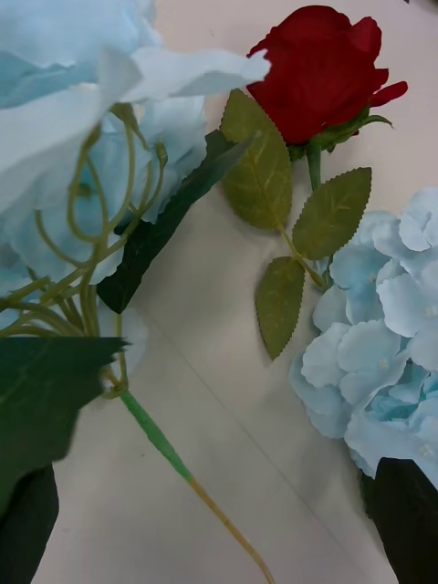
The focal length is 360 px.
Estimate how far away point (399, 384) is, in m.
0.168
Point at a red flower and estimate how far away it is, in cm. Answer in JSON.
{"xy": [319, 68], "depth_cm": 17.2}
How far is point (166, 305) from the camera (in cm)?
18.6
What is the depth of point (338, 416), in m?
0.201
